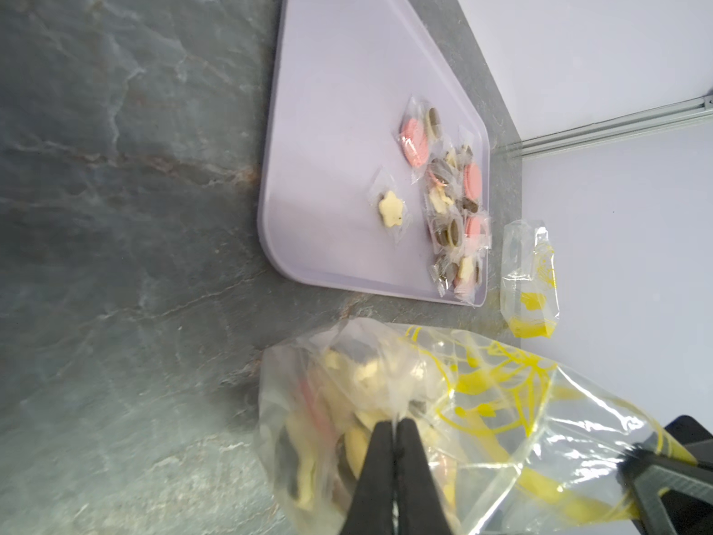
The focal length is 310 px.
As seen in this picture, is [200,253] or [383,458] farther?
[200,253]

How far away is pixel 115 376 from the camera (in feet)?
0.456

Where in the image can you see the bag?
[467,411]

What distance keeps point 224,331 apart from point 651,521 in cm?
22.3

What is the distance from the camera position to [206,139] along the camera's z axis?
0.545ft

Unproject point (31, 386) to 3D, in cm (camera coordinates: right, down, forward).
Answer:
(-11.4, 3.9, 12.2)

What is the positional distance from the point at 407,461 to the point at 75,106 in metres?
0.169

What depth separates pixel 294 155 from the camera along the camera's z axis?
201 millimetres

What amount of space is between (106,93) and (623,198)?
860mm

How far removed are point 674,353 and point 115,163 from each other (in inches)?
33.75

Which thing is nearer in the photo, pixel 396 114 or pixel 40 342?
pixel 40 342

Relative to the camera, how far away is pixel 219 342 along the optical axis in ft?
0.559

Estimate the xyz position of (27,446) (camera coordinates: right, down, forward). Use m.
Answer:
(-0.114, 0.059, 0.121)

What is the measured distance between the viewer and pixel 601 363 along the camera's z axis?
612 mm

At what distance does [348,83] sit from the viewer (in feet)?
0.789

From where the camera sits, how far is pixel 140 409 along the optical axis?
14.5 cm

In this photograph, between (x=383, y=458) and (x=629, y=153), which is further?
(x=629, y=153)

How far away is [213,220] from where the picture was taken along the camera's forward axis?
0.168 m
